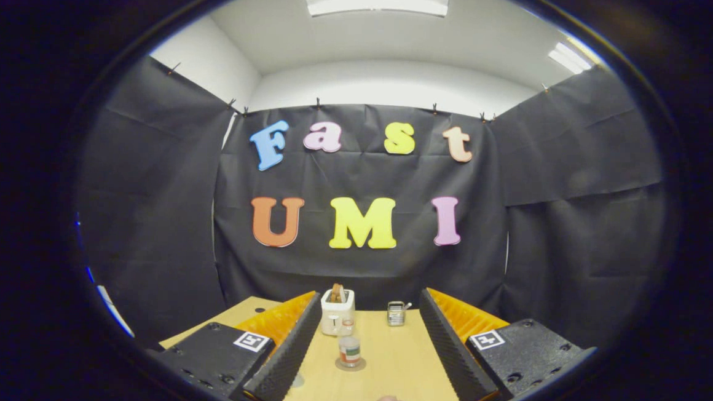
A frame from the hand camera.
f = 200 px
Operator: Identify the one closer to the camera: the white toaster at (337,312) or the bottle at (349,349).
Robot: bottle
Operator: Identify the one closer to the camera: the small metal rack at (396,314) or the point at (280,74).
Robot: small metal rack at (396,314)
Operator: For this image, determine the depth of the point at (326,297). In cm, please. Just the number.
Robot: 70
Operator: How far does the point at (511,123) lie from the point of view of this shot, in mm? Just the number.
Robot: 955
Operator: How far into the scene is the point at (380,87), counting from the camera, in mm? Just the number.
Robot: 1360
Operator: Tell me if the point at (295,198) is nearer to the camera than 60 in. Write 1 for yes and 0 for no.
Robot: 1
